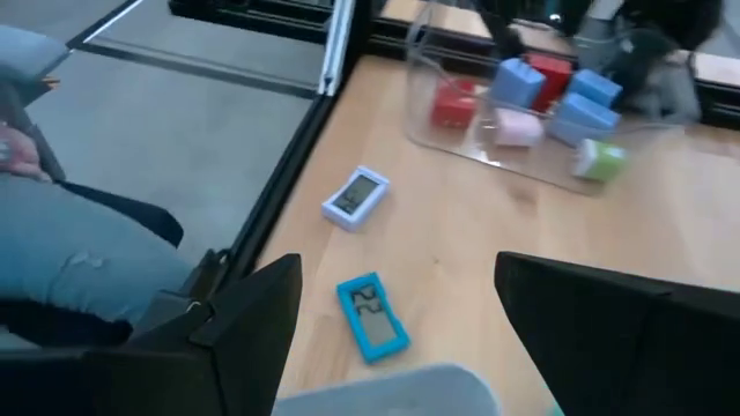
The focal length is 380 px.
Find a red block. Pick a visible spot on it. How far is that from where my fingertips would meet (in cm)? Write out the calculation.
Where the fingertips would meet: pixel (404, 270), depth ≈ 10.9 cm
Red block: pixel (556, 68), depth ≈ 42.2 cm
Ahead = object depth - fingertip depth = 42.2 - 10.9 = 31.3 cm
Right of the fingertips ≈ 20.2 cm
Down from the fingertips ≈ -17.5 cm
Straight-line distance = sqrt(ahead^2 + right^2 + down^2) = sqrt(31.3^2 + 20.2^2 + (-17.5)^2) = 41.2 cm
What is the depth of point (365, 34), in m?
0.508
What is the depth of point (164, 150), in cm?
145.3
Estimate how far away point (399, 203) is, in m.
0.366
